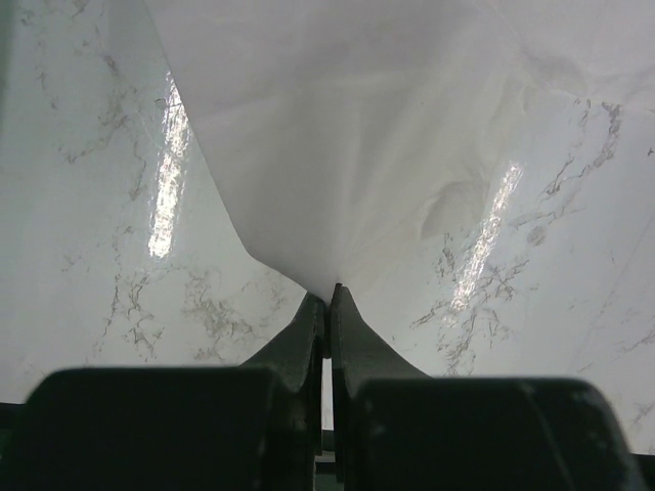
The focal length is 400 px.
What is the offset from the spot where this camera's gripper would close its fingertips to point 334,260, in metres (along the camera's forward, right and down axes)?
(0.079, 0.002, -0.011)

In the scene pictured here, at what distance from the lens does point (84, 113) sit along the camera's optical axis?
184 millimetres

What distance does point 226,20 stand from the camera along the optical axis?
0.180 metres

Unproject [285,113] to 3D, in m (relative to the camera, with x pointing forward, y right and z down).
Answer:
(0.199, -0.024, -0.066)

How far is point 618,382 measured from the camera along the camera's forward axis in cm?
31.5

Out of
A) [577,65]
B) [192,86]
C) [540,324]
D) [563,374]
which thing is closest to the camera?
[192,86]

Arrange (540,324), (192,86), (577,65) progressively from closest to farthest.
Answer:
(192,86)
(577,65)
(540,324)

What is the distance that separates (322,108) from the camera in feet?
0.650

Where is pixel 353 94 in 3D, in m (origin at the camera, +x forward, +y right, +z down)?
(0.197, 0.010, -0.075)

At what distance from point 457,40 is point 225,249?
6.27 inches

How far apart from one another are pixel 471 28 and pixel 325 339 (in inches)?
6.82

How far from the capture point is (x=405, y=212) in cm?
22.8

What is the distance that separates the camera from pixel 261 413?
3.4 cm

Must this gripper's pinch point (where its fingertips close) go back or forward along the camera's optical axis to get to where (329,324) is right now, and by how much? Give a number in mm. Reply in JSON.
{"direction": "back", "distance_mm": 39}

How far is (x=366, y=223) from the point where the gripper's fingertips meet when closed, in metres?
0.084

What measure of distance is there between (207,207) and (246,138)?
4.1 centimetres

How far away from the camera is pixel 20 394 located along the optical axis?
0.751 ft

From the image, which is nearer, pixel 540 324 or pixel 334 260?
pixel 334 260

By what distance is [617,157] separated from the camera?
242mm

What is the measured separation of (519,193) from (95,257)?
24.0cm

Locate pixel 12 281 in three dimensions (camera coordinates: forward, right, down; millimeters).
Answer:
(205, -166, 18)

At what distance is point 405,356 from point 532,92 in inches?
6.94

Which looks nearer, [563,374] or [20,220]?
[20,220]

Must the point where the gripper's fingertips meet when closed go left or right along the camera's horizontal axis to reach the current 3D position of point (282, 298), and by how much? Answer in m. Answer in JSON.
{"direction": "left", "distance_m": 0.028}

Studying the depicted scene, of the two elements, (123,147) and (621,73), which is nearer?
(123,147)

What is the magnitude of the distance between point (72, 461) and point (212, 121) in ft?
0.611

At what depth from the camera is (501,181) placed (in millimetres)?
234
